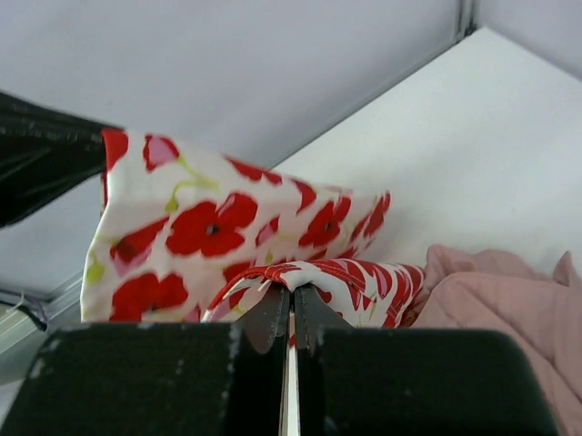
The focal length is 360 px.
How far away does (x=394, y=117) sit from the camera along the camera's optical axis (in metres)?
0.593

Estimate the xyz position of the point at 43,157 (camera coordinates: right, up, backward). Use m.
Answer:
(-0.129, 0.032, -0.180)

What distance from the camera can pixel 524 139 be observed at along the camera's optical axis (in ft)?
1.669

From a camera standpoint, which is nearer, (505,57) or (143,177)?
(143,177)

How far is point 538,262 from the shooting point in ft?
1.460

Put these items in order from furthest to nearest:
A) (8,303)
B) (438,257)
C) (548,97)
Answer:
(8,303) > (548,97) > (438,257)

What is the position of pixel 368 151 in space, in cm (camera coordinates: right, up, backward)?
(12.1, 11.4, -58.4)

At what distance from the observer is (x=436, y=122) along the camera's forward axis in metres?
0.566

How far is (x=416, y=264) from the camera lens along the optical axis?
494 mm

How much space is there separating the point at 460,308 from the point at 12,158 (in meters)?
0.383

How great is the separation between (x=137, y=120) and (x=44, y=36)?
162 mm

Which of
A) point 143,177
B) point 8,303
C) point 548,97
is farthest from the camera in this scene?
point 8,303

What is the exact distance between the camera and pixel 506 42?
0.575m

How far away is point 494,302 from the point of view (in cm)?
34.1

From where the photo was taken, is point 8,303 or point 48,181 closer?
point 48,181

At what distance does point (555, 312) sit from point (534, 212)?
0.190m

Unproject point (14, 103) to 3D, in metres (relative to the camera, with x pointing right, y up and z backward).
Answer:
(-0.134, 0.056, -0.167)

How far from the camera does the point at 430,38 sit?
0.701m

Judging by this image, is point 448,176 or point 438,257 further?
point 448,176

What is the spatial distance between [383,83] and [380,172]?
26.7 cm

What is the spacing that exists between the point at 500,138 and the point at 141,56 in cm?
53.4

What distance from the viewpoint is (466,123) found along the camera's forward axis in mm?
548

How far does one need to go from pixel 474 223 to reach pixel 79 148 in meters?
0.474
